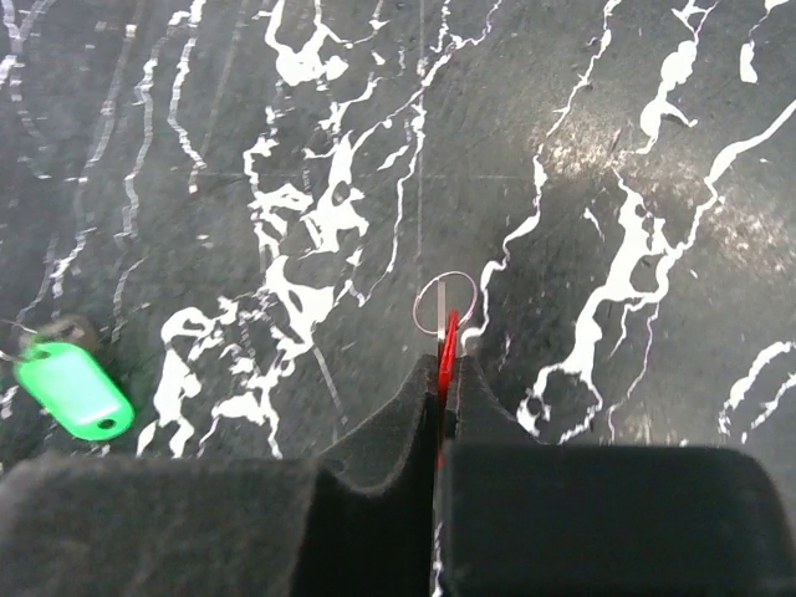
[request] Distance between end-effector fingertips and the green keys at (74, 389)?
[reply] 16.0 cm
